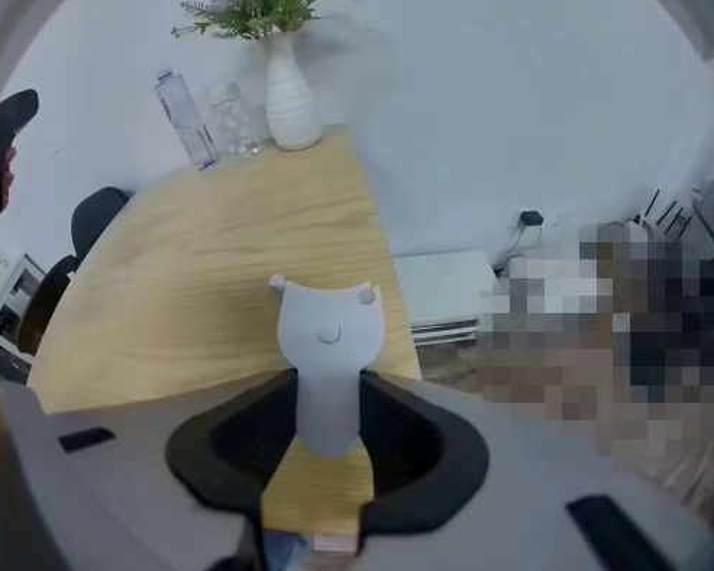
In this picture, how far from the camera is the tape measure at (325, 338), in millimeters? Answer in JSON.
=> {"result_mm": 115}
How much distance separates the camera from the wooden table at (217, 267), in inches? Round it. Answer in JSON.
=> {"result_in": 8}
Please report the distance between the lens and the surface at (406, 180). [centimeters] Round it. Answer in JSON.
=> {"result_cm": 56}
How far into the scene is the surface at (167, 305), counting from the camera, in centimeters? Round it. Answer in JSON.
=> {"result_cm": 18}
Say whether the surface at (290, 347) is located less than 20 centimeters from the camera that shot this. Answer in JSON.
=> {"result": true}
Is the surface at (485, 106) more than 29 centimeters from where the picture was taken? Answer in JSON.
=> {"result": true}
